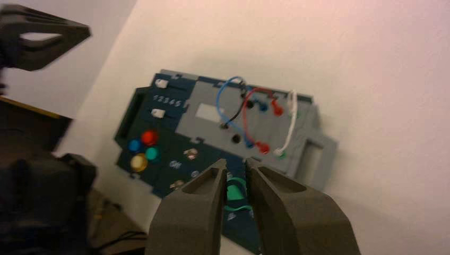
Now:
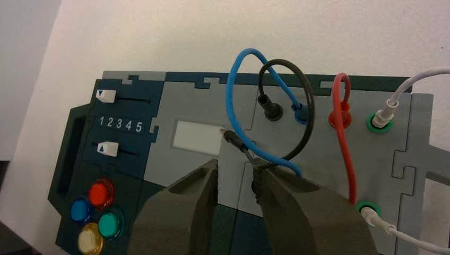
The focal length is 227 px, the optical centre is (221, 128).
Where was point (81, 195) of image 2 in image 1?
[136, 137]
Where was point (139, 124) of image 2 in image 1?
[179, 101]
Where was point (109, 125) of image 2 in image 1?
[160, 100]
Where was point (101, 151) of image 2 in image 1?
[153, 114]
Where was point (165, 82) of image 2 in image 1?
[197, 81]
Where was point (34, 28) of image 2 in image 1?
[109, 30]
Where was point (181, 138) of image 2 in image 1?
[200, 112]
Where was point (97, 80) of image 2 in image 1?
[156, 73]
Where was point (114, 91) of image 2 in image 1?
[167, 81]
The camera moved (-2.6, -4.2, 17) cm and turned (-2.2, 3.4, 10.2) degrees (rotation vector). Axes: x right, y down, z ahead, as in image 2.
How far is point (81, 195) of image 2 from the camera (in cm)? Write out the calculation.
Same point in image 1: (136, 137)
Lens distortion: small
Corrected for the turn = (136, 137) rotated by (2.2, -3.4, -10.2) degrees = (123, 145)
Disparity in y = 145 − 195 = -50 px
Pixels from centre = 145 − 128 = 17 px
Depth = (focal length × move down − pixels from centre × move ahead) / disparity = (227 × (-4.2) − 17 × 17) / (-50) = (-953.4 − 289) / (-50) = -1242.4 / (-50) = 24.8 cm
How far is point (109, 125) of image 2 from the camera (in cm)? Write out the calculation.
Same point in image 1: (160, 100)
Lens distortion: small
Corrected for the turn = (160, 100) rotated by (2.2, -3.4, -10.2) degrees = (140, 103)
Disparity in x = 140 − 109 = 31 px
Pixels from centre = 140 − 221 = -81 px
Depth = (focal length × move right − pixels from centre × move ahead) / disparity = (227 × (-2.6) − (-81) × 17) / 31 = (-590.2 − (-1377)) / 31 = 786.8 / 31 = 25.4 cm
